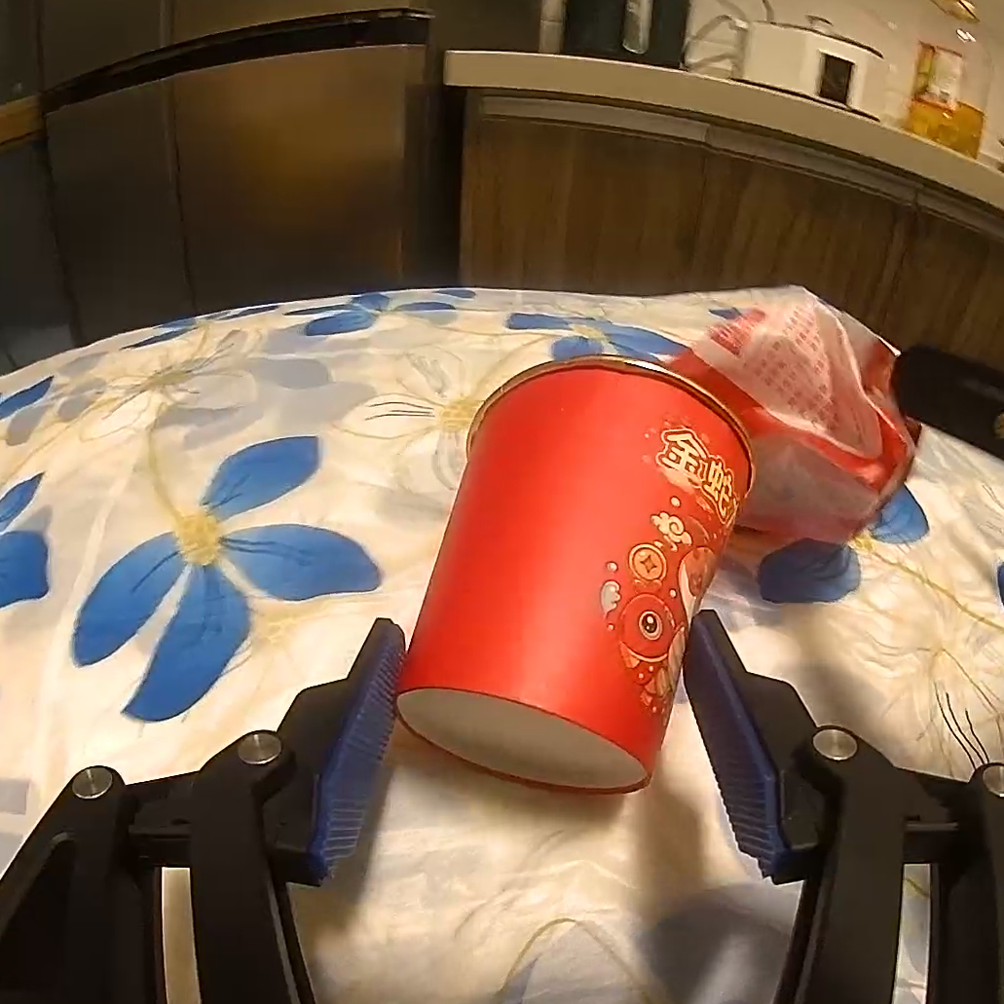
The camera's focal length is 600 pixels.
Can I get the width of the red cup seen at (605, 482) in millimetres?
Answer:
About 52 mm across.
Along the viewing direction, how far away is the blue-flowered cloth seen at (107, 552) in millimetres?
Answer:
Somewhere near 155 mm.
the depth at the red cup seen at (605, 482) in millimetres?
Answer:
Roughly 116 mm from the viewpoint.
